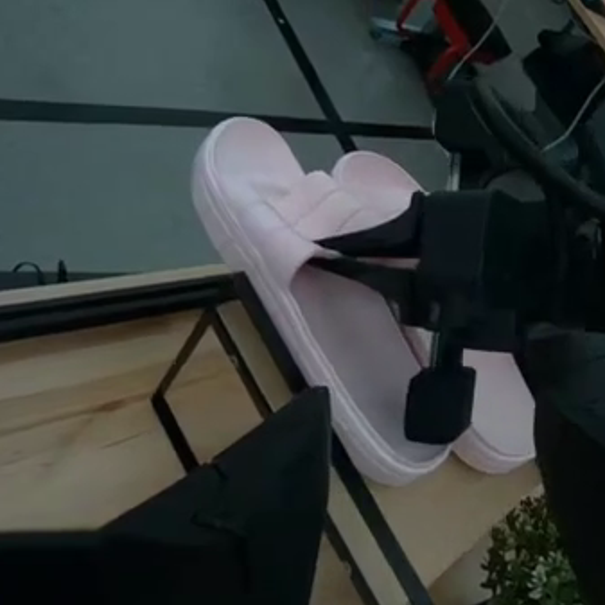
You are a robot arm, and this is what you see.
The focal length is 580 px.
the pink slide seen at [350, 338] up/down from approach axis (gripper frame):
7.2 centimeters down
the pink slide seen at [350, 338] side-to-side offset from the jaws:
2.9 centimeters left
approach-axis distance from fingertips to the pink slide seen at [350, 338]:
22.2 centimeters
